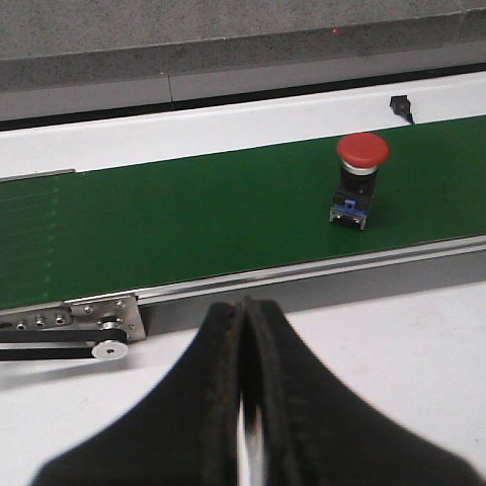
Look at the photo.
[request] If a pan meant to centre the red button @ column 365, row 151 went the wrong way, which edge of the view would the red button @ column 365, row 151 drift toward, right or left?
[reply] Right
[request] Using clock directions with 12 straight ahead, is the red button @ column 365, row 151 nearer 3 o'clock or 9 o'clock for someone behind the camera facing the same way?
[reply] 3 o'clock
